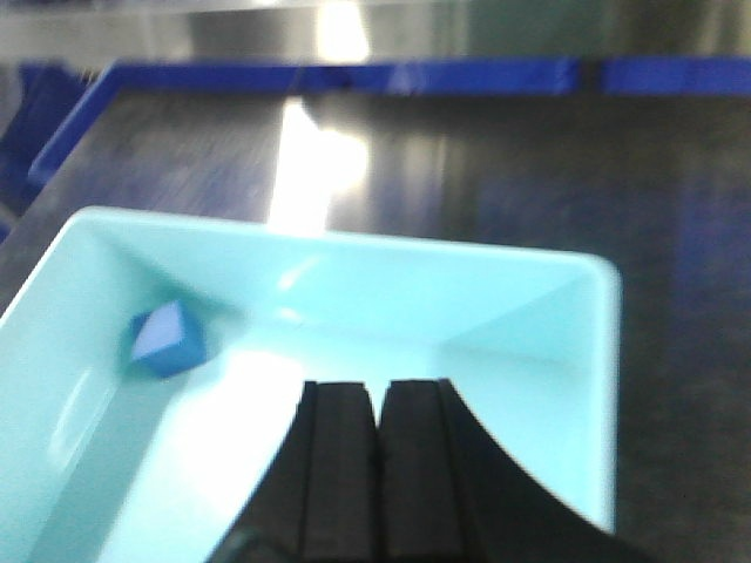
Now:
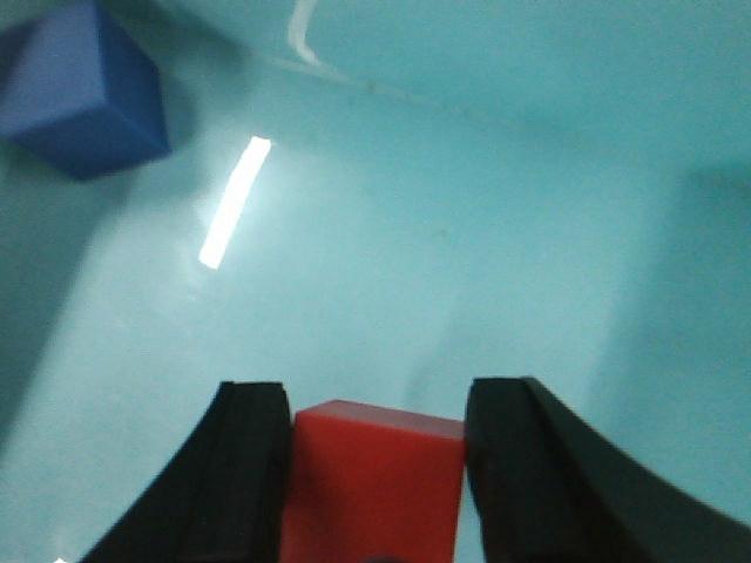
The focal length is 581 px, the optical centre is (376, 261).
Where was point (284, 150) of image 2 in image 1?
[263, 356]
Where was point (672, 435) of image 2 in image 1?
hidden
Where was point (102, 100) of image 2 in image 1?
[179, 340]
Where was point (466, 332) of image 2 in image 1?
hidden
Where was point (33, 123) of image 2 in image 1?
[148, 353]
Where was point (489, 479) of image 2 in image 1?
on the gripper
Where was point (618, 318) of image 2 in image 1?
hidden
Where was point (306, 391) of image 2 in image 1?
hidden
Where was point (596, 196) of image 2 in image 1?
[408, 362]
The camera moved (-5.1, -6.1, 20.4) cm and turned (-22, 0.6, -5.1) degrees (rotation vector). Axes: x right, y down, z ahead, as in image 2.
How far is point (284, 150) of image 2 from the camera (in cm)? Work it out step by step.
Same point in image 1: (263, 356)
Lens distortion: small
Without the rotation = (263, 356) rotated by (22, -0.6, 5.1) degrees = (257, 119)
Parallax in y = 119 - 150 = -31 px
Pixels from centre = 119 - 261 = -142 px
Depth = (focal length * move down - pixels from centre * move ahead) / parallax = (581 * (-6.1) - (-142) * 20.4) / (-31) = (-3544.1 - (-2896.8)) / (-31) = -647.3 / (-31) = 20.9 cm
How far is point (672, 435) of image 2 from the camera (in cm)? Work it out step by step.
Same point in image 1: hidden, so can't triangulate
Depth by eye ~ 16.4 cm
